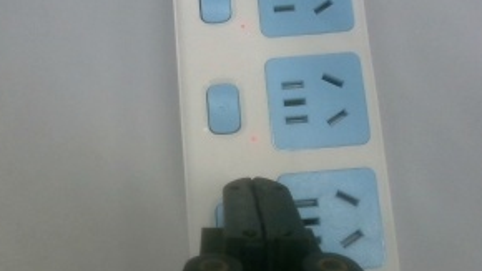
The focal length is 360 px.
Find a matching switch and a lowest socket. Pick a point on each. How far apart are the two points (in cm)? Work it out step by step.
Matching switch: pixel (223, 108), depth ≈ 13.1 cm
Lowest socket: pixel (346, 215), depth ≈ 12.4 cm
Offset in the image plane ≈ 5.7 cm
Depth offset = 13.1 - 12.4 = 0.7 cm
Straight-line distance = sqrt(offset in the image plane^2 + depth offset^2) = sqrt(5.7^2 + 0.7^2) = 5.7 cm
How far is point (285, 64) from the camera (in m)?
0.13
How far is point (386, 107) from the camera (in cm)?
15.8
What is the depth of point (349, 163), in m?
0.13
